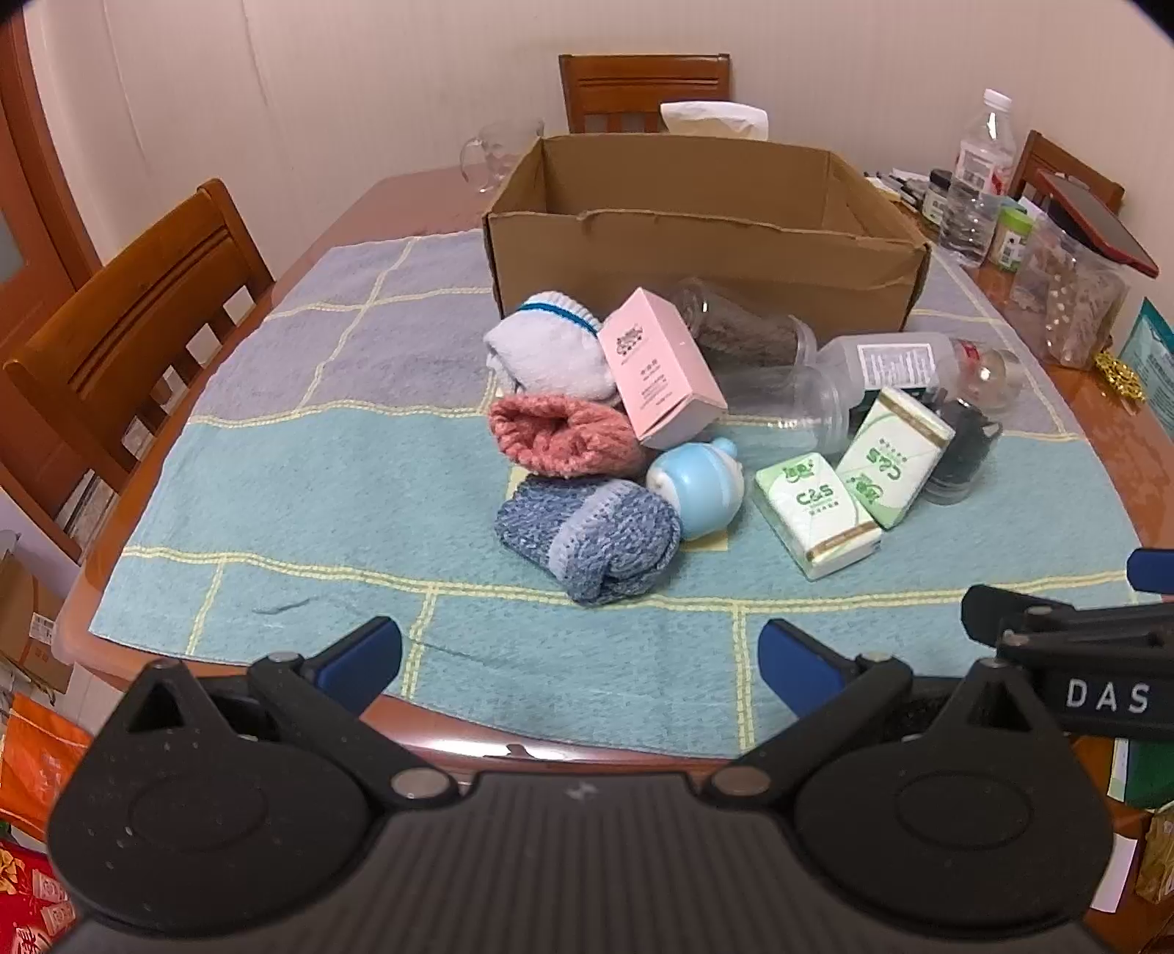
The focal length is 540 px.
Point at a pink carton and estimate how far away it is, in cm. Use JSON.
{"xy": [660, 367], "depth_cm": 25.4}
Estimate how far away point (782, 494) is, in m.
0.264
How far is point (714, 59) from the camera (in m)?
0.912
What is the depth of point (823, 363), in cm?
27.9
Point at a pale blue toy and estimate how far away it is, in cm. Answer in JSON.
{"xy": [698, 484], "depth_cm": 24.5}
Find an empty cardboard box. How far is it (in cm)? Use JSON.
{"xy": [704, 250], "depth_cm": 30.2}
